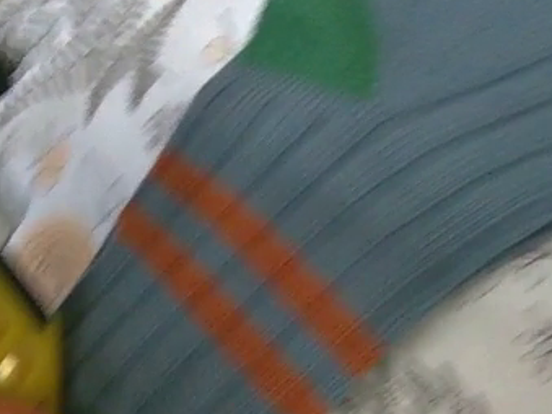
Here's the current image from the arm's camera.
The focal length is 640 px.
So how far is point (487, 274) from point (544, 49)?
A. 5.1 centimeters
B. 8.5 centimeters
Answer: A
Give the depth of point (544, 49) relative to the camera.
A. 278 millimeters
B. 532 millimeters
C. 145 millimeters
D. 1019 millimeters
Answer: C
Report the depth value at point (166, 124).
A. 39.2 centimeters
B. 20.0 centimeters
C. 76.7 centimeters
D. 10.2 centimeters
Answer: B
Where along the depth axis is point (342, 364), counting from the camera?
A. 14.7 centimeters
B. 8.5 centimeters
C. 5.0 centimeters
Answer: A
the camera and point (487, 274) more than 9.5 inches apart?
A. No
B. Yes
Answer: A
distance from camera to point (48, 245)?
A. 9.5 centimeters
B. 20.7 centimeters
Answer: B
